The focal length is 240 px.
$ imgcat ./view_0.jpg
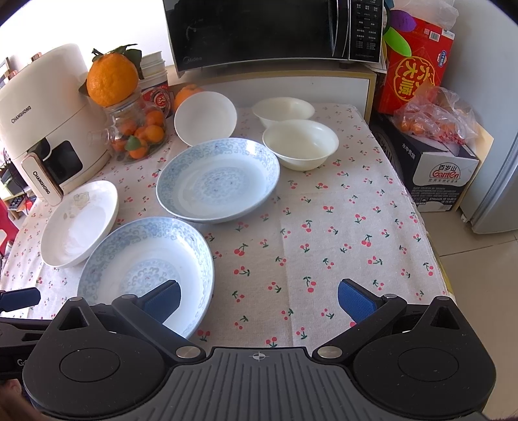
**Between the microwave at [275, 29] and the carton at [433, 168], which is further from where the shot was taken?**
The carton.

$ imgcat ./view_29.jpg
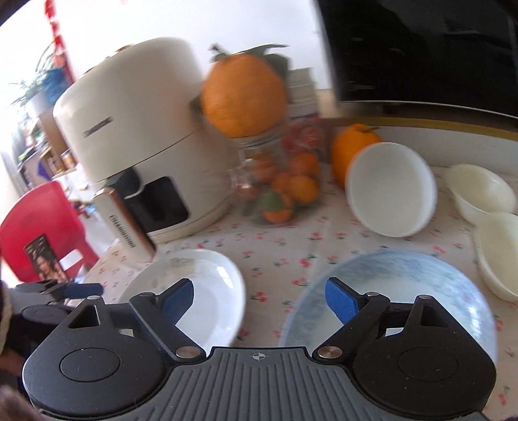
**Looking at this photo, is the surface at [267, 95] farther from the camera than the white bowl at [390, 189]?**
Nope.

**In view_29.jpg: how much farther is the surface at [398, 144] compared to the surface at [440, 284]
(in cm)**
About 7.3 cm.

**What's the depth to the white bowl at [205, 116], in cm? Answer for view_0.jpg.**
About 40.5 cm.

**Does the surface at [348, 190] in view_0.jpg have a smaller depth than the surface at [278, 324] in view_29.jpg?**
Nope.

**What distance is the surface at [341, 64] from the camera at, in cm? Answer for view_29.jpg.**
About 28.0 cm.

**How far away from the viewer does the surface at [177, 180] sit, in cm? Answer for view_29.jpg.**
About 30.5 cm.

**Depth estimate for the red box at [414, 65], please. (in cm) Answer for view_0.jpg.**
About 49.3 cm.

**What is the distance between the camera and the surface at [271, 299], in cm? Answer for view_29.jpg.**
About 24.4 cm.

